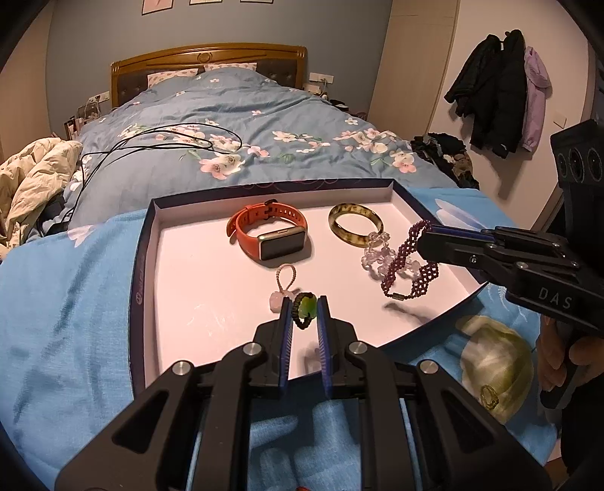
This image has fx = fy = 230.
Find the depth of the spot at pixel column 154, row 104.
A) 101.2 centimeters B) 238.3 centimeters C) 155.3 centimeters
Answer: A
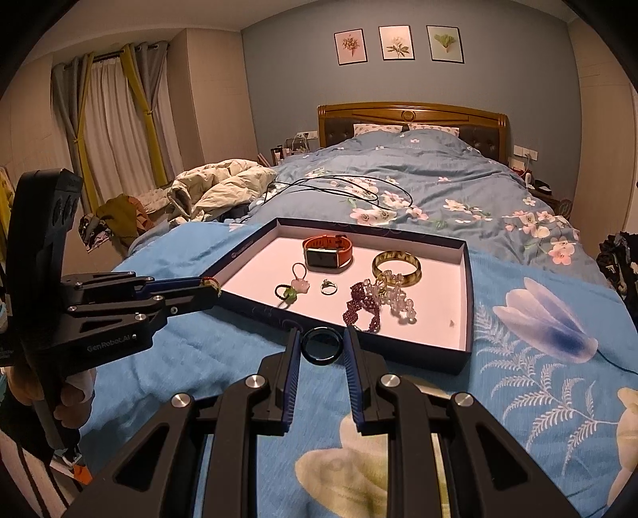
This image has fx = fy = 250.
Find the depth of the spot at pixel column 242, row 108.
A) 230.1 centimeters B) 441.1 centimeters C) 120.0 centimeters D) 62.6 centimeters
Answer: A
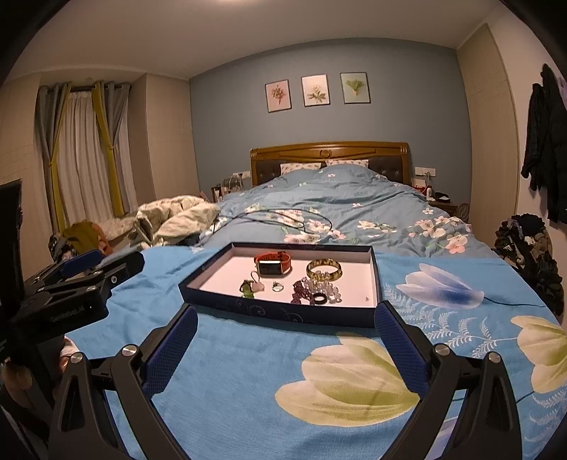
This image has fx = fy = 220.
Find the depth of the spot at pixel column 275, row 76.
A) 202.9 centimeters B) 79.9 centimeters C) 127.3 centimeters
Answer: A
